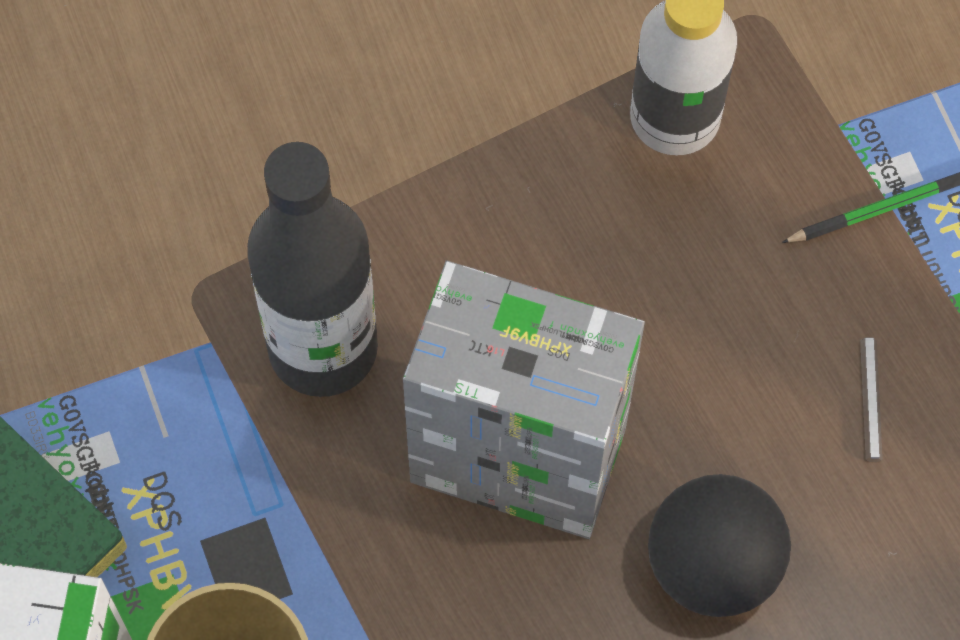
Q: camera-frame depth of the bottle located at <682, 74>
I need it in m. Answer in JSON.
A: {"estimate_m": 1.37}
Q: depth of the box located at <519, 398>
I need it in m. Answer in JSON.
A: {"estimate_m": 1.23}
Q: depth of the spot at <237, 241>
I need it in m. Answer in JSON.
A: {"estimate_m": 2.44}
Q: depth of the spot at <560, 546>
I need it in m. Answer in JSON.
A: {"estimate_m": 1.38}
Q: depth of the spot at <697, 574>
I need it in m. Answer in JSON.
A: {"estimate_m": 1.31}
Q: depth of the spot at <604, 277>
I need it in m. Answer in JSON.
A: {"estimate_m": 1.43}
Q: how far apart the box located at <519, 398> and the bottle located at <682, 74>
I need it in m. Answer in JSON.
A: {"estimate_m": 0.23}
